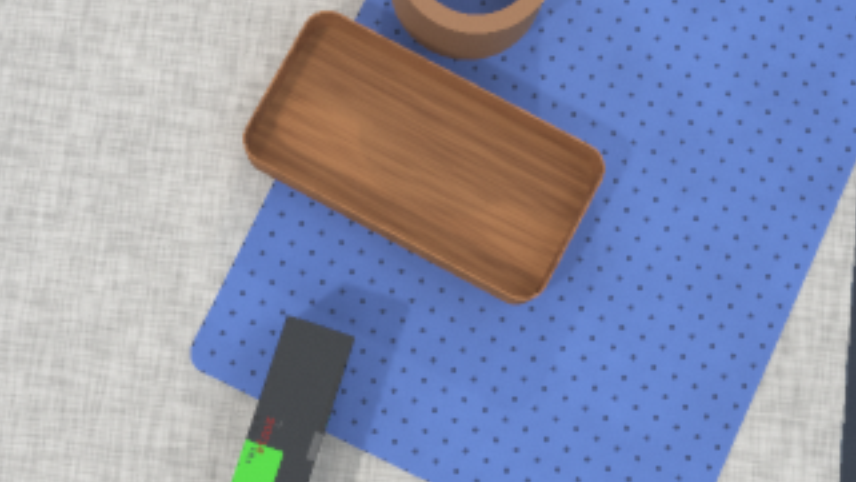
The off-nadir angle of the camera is 10 degrees.
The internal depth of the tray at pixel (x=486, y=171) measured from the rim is 2.4 centimetres.
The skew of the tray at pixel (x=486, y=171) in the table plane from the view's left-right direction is 28 degrees.
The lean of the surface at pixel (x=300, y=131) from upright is 90 degrees.
